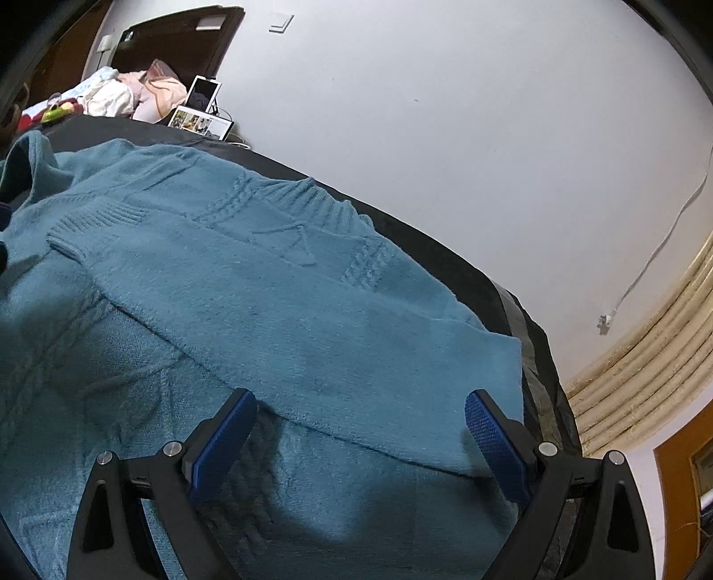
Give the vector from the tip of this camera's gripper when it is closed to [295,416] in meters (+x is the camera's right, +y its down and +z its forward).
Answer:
(-0.032, 0.013, -0.007)

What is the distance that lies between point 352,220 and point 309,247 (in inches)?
2.22

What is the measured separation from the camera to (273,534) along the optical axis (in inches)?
3.19

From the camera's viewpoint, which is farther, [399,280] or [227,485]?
[399,280]

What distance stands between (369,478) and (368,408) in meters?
0.039

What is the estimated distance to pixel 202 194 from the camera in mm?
210

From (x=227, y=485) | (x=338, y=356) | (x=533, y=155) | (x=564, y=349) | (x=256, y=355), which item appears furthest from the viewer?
(x=564, y=349)

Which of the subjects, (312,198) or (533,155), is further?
(533,155)

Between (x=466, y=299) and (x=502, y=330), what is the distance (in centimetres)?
6.8

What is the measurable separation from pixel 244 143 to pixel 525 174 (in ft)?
3.193

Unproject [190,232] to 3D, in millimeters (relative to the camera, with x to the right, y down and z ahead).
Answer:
(-126, -60, 168)

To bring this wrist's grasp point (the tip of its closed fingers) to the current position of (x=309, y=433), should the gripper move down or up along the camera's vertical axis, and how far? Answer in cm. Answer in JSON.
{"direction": "down", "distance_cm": 2.2}

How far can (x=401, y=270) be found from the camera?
0.249 m

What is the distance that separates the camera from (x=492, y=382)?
0.197m

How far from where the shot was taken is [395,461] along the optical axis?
130 mm

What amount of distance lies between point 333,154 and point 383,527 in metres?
0.915

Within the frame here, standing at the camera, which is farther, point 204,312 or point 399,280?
point 399,280

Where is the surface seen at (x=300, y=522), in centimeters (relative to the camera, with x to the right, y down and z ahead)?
(-2.6, 8.9, 9.0)

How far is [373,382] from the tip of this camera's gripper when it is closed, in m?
0.028

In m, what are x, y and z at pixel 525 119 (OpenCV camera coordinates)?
(0.455, -0.535, 0.510)

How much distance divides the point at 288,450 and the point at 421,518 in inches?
3.06

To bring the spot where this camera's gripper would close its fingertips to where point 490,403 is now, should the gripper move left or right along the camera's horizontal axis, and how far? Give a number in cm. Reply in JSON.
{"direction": "right", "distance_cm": 5.2}

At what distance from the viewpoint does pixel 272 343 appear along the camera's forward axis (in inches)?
5.66

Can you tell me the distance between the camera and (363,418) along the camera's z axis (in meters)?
0.137

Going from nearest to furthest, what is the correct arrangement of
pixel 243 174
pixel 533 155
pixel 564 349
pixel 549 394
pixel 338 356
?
pixel 338 356 < pixel 243 174 < pixel 549 394 < pixel 533 155 < pixel 564 349

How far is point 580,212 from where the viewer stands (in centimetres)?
56.5

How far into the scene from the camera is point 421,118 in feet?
2.049
